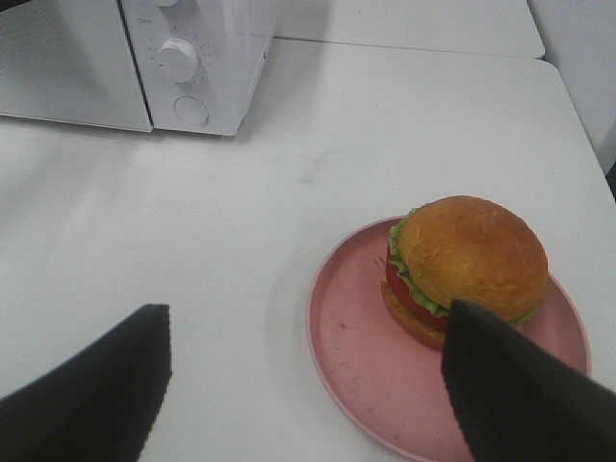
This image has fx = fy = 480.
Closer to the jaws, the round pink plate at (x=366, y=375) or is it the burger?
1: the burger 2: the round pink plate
1
